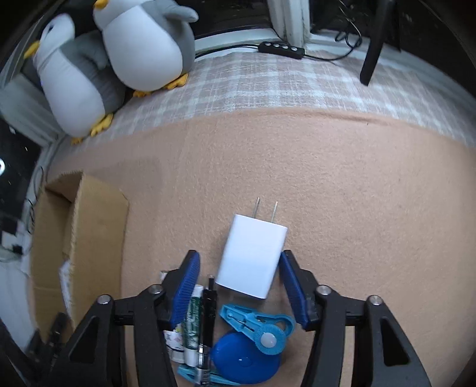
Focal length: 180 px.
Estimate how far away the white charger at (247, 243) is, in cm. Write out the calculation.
Physical size ≈ 3.3 cm
Edges: (228, 237), (280, 254)
Size in the image = √((280 - 228)² + (254 - 237)²) = 55 px
Depth = focal length × physical size / size in the image = 180 × 3.3 / 55 = 10.8 cm
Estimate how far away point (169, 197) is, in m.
0.158
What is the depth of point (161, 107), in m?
0.207
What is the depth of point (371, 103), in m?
0.142
